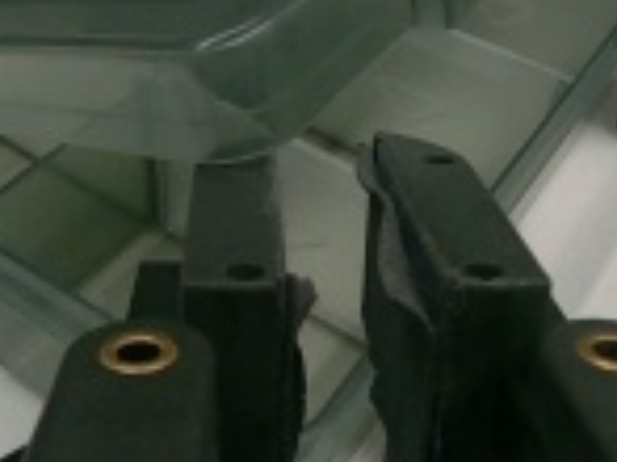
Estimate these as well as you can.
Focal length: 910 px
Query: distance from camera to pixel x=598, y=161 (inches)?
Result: 8.9 inches
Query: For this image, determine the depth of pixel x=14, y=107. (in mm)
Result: 110 millimeters
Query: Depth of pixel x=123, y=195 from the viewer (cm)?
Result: 18.2 centimeters
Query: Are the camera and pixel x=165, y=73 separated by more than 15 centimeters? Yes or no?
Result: no
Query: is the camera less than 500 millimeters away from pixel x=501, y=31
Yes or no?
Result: yes
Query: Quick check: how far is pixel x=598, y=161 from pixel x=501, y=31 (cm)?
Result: 4.0 centimeters
